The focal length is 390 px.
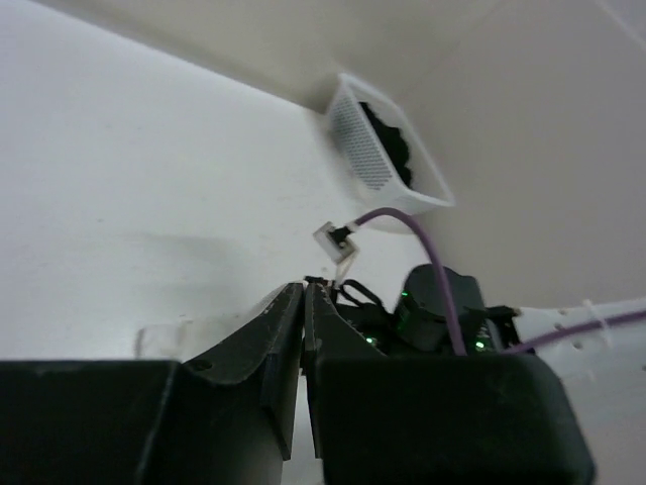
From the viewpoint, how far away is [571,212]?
769mm

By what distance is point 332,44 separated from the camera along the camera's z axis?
81.3 cm

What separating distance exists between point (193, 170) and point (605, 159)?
0.743 m

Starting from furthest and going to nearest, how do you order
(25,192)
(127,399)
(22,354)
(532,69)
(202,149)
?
(532,69)
(202,149)
(25,192)
(22,354)
(127,399)

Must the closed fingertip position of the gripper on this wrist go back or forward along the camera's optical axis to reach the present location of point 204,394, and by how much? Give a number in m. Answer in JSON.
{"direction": "back", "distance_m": 0.114}

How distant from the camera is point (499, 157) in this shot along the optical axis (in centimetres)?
86.9

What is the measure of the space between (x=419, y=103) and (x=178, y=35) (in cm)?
60.4

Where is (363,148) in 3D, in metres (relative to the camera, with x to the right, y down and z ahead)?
(0.102, -0.211, 0.831)

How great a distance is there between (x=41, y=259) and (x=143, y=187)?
0.513 ft

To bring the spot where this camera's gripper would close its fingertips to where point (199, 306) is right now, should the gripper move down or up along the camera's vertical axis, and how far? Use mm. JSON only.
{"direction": "down", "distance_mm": 51}

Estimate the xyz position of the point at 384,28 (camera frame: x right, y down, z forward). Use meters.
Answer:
(0.144, -0.461, 0.820)

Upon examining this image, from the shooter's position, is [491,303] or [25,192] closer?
[25,192]

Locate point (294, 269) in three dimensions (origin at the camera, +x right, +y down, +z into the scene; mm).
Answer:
(-32, 32, 595)

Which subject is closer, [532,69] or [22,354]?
[22,354]

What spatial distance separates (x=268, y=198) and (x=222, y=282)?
198 mm

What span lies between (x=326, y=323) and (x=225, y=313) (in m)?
0.395

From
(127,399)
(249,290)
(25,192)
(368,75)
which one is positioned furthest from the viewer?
(368,75)

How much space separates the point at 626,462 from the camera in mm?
659

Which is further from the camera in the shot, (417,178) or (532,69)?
(417,178)

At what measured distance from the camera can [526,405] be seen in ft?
0.101

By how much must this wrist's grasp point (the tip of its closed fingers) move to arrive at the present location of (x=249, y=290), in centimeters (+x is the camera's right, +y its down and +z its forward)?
(-8.1, 3.9, 36.6)

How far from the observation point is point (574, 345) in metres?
0.352

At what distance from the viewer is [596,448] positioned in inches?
27.07

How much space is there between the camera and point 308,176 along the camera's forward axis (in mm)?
758

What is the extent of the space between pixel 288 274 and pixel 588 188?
612 mm

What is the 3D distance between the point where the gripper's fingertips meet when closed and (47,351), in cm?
30.0

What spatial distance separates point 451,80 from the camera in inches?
37.28
